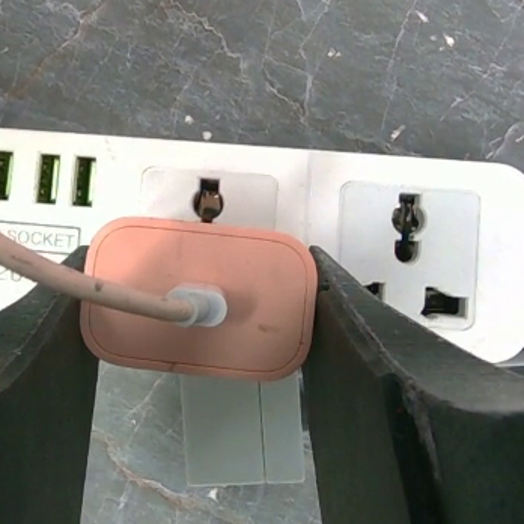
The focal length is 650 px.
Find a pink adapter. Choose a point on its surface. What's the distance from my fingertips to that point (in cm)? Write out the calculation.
Where the fingertips would meet: pixel (200, 259), depth ≈ 15.0 cm
Pink adapter: pixel (244, 267), depth ≈ 11.9 cm
Ahead = object depth − fingertip depth = 11.9 − 15.0 = -3.1 cm
Right of the fingertips ≈ 0.8 cm
Down from the fingertips ≈ -0.2 cm
Straight-line distance = √(ahead² + right² + down²) = √((-3.1)² + 0.8² + (-0.2)²) = 3.2 cm
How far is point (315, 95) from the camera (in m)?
0.194
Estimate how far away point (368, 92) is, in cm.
19.3
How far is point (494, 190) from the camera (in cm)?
15.8
